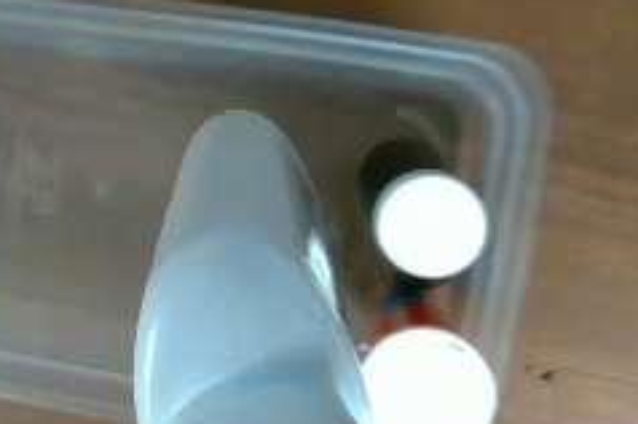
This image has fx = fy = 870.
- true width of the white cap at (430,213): 30 mm
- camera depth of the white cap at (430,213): 244 mm
